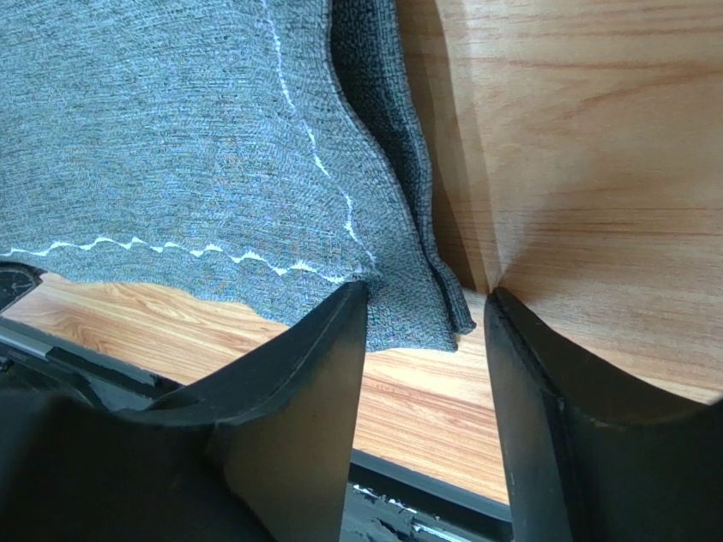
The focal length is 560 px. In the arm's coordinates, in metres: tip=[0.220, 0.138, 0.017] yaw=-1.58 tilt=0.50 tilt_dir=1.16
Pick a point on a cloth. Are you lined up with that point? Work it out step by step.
Cloth: at (142, 148)
Going straight down, the gripper lands at: (428, 294)
Error right in the picture ≈ -0.103 m
Error up in the picture ≈ 0.019 m
Picture right, in the arm's axes = (cos(yaw), sin(yaw)) = (cos(-1.58), sin(-1.58)) = (-0.009, -1.000)
Picture up, in the arm's axes = (-sin(yaw), cos(yaw)) = (1.000, -0.009)
Move = error right × picture right + error up × picture up = -0.103 × (-0.009, -1.000) + 0.019 × (1.000, -0.009) = (0.020, 0.103) m
Goal = tip + move = (0.220, 0.138) + (0.020, 0.103) = (0.240, 0.241) m
Distance to move = √(0.020² + 0.103²) = 0.105 m
Lined up (within 0.02 m)? 0.105 ≥ 0.02, so no
